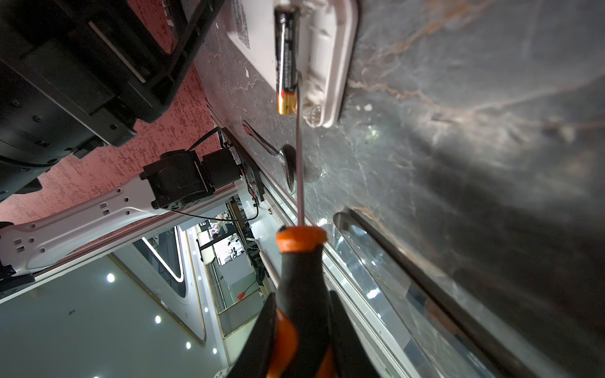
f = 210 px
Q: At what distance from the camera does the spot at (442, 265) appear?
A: about 8.7 centimeters
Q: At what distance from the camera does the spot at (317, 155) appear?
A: about 14.5 centimeters
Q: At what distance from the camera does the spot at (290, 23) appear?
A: about 8.9 centimeters
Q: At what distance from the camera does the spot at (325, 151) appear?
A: about 13.4 centimeters
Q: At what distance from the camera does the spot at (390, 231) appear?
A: about 10.8 centimeters
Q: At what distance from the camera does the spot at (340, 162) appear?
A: about 12.3 centimeters
